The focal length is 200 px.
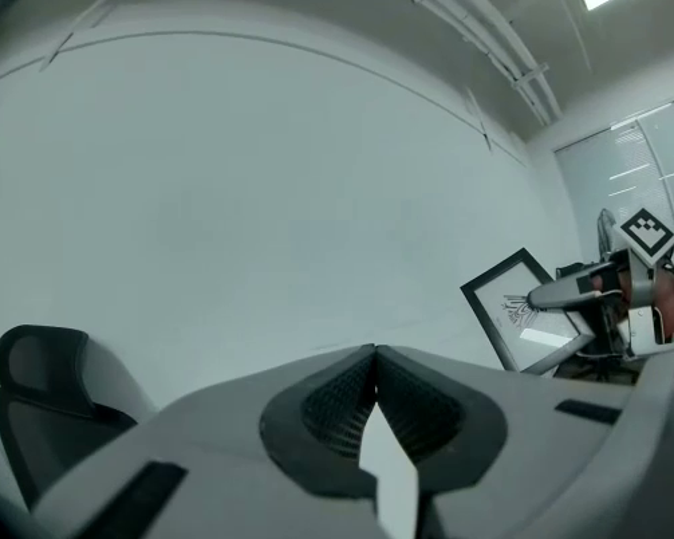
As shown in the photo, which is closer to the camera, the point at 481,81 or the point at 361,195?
the point at 361,195

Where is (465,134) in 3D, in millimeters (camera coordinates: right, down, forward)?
(735, -786, 869)

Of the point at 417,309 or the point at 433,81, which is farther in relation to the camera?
the point at 433,81

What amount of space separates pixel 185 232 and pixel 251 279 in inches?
7.13

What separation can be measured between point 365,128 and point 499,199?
3.087 ft

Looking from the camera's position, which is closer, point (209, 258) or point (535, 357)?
point (535, 357)

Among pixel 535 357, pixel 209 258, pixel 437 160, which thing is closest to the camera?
pixel 535 357

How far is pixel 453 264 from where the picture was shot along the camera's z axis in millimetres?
693

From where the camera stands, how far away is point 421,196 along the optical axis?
26.20 inches

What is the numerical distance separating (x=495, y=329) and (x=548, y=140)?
8.994 feet

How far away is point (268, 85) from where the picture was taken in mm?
478

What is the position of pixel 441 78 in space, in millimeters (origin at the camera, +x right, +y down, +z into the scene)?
(712, -1391, 954)

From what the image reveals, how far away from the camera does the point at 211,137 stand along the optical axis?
0.422m

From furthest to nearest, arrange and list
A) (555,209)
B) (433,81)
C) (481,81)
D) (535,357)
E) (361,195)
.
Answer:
(555,209)
(481,81)
(433,81)
(361,195)
(535,357)

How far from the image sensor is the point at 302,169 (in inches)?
20.16

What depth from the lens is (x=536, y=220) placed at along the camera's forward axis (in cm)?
118.8

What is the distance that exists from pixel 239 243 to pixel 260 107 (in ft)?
1.308

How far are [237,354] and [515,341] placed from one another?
50.1 cm

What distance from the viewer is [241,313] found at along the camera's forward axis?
44.1cm

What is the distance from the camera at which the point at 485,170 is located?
89.9 cm

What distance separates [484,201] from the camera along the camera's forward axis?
84.3 centimetres

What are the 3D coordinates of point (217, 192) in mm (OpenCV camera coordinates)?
(-286, -171, 432)

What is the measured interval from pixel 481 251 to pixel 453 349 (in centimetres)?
46.9
